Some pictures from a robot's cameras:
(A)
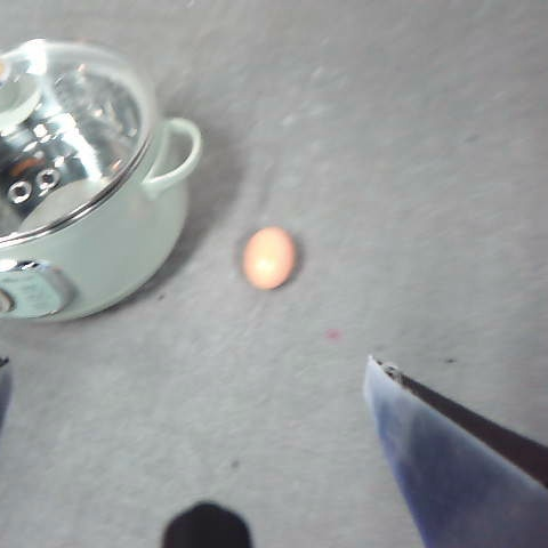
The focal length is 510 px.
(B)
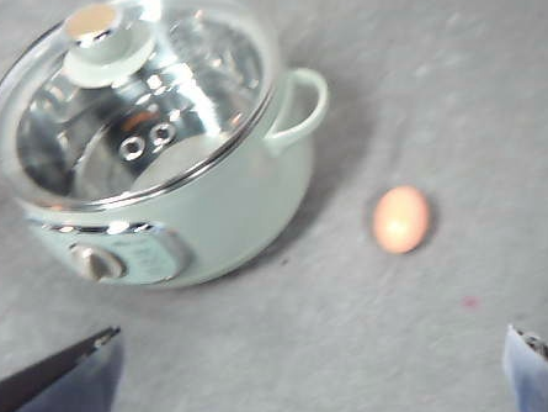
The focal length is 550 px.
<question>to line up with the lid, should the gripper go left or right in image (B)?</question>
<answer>left</answer>
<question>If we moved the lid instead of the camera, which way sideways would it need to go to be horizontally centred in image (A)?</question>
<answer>right</answer>
